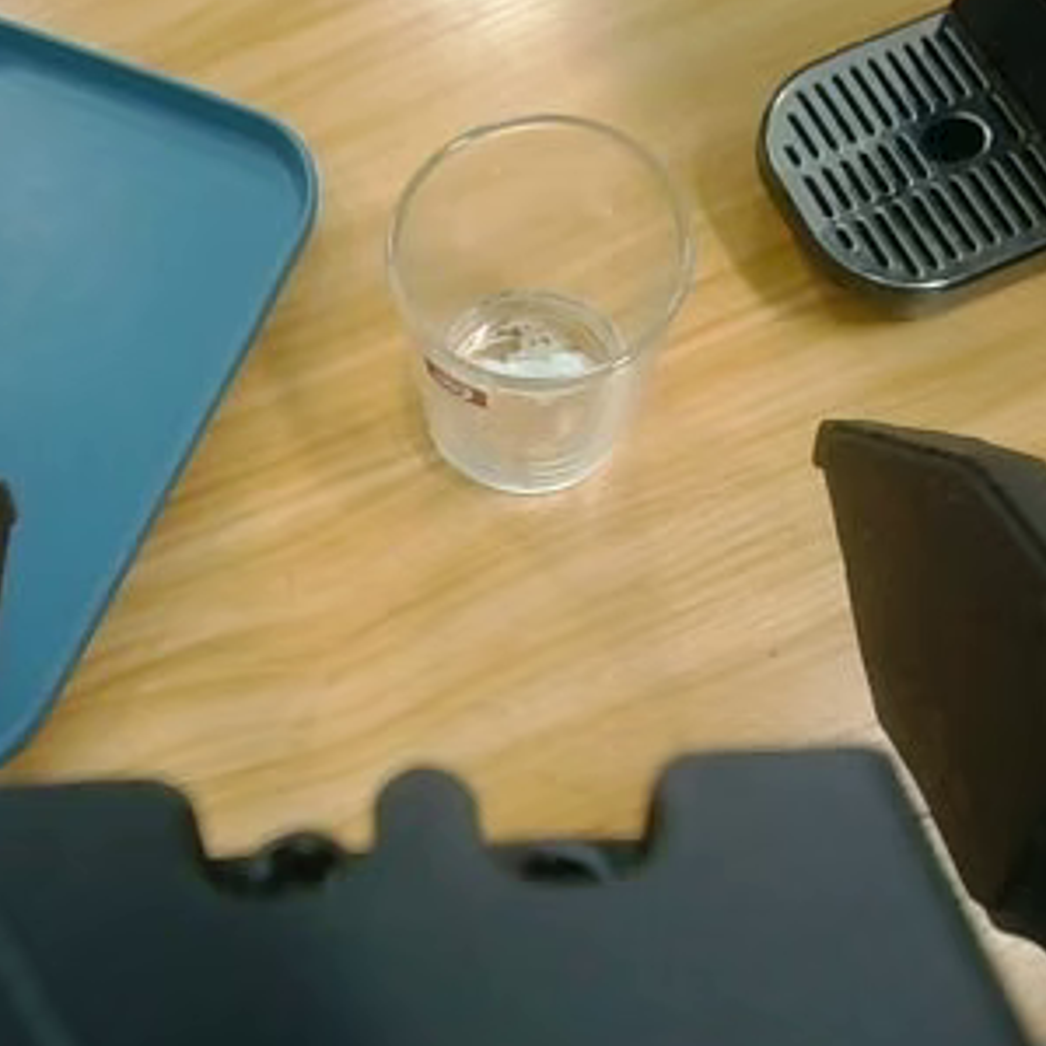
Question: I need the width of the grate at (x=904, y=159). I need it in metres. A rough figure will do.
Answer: 0.07m

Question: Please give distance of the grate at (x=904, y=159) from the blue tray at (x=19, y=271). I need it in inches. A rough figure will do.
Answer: 11in

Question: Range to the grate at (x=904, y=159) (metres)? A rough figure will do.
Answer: 0.31m

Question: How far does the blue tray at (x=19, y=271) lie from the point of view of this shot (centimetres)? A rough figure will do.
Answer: 35cm

